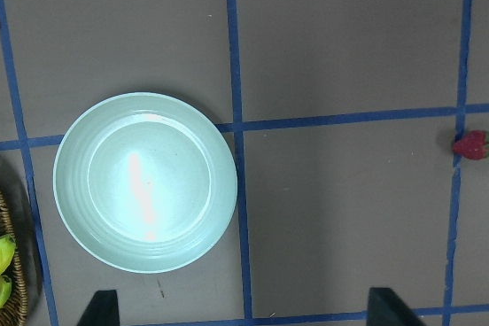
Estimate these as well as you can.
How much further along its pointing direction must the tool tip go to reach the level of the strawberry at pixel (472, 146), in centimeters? Estimated 28.9 centimeters.
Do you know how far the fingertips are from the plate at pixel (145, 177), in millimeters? Around 314 millimeters, I'd say.
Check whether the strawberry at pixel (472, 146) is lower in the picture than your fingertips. No.
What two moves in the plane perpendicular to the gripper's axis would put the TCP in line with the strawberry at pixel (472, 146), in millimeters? It's 252 millimeters to the right and 35 millimeters up.
